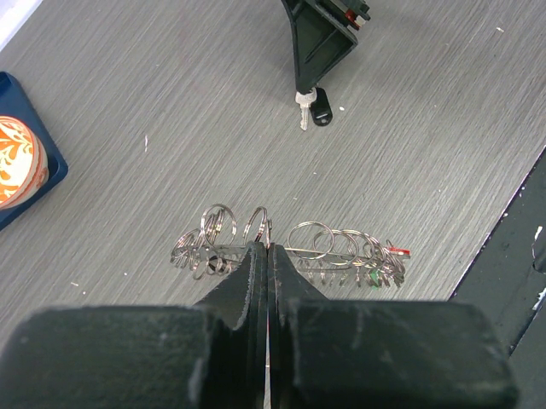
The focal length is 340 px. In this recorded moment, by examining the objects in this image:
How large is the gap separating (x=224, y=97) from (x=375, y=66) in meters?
0.177

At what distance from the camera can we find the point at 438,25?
367 millimetres

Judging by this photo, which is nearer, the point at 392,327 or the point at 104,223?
the point at 392,327

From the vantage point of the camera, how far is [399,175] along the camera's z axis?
0.337 meters

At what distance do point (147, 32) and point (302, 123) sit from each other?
10.31 inches

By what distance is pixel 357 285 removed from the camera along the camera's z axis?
0.321 metres

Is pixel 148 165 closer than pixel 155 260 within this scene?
No

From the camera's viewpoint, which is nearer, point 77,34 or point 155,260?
point 155,260

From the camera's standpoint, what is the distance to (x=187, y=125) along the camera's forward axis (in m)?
0.403

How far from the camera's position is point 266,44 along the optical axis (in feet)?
1.337

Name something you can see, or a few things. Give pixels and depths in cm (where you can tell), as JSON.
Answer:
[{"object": "keyring", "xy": [325, 253]}, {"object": "green tag", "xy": [373, 277], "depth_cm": 32.0}, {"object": "red tag", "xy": [399, 250], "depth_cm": 31.4}]

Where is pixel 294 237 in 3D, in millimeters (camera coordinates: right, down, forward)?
(21, 32, 344)

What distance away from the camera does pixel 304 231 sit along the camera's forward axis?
34.4 centimetres

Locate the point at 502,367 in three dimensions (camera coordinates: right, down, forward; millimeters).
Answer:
(21, 15, 31)

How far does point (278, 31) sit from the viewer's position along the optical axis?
1.339ft

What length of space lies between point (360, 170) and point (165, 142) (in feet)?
0.758

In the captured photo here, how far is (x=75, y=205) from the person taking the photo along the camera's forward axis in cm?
41.0

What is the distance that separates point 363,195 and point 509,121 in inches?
6.34
